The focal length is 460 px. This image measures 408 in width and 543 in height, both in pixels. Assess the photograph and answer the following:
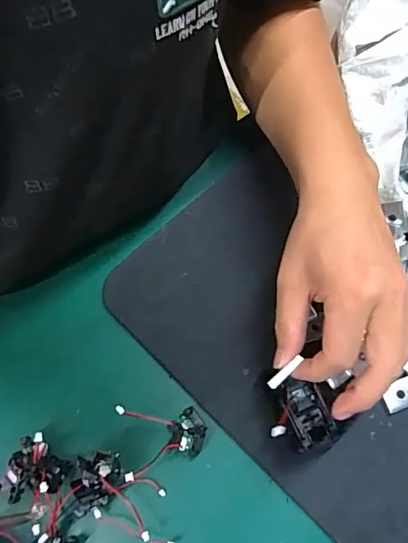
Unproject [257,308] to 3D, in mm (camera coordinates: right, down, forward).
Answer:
(43, 29, 360)

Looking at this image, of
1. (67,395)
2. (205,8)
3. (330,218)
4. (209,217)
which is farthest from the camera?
(209,217)

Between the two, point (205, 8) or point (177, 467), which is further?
point (177, 467)

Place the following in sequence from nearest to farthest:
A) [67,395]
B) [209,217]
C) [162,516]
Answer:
[162,516], [67,395], [209,217]

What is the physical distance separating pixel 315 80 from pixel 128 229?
0.182m

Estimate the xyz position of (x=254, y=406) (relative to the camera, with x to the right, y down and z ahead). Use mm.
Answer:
(38, 100, 333)

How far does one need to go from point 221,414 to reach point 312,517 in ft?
0.308

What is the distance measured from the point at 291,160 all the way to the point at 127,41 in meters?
0.140

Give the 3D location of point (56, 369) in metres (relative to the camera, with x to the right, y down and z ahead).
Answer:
(-0.112, 0.076, 0.360)

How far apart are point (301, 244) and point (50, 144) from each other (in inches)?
5.98

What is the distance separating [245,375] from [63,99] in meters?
0.218

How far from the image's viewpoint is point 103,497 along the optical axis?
30.2 centimetres

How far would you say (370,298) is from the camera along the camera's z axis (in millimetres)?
250

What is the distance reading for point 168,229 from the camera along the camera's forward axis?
0.391m

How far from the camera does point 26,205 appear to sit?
283 mm

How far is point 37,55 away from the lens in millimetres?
212

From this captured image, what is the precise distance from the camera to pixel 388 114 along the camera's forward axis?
14.28 inches

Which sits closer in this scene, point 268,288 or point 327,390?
point 327,390

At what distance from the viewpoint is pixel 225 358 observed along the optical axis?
349 mm

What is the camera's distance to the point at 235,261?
38.0 cm

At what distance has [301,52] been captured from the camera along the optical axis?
0.332 metres

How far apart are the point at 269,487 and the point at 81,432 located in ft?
0.460
